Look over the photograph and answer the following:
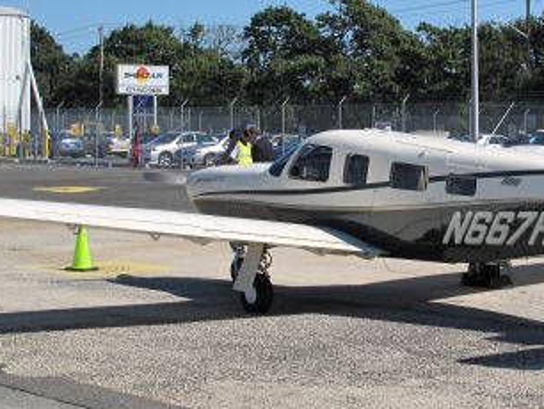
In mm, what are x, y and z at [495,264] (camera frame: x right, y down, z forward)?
(2699, 727, 14592)

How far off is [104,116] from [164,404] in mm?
54471

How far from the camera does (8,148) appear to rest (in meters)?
65.9

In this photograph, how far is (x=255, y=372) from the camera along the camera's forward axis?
10271 mm

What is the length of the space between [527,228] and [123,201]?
2048 centimetres

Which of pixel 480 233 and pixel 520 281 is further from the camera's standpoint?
pixel 520 281

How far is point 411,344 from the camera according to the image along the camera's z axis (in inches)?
453

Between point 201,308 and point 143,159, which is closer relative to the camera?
point 201,308

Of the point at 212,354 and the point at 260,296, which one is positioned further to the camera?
the point at 260,296

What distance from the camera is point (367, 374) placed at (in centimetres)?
1013

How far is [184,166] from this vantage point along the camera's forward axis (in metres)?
51.1

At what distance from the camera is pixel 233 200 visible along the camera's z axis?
15.1 meters

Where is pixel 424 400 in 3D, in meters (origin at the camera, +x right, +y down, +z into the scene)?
(1.13, 1.47, 9.05)

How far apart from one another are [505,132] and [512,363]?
35998 mm

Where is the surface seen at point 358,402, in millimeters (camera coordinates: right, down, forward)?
(639, 1467, 9037)

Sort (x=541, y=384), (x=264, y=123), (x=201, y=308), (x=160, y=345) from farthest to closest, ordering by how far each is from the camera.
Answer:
(x=264, y=123) > (x=201, y=308) > (x=160, y=345) > (x=541, y=384)

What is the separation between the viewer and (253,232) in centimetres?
1308

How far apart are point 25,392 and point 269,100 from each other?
2797 inches

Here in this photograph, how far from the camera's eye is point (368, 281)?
16.1 m

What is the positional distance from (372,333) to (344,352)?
1083 millimetres

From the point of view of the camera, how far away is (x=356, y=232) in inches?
545

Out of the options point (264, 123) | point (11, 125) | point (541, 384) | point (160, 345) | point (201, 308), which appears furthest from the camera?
point (11, 125)

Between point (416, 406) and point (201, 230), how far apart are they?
4498 mm
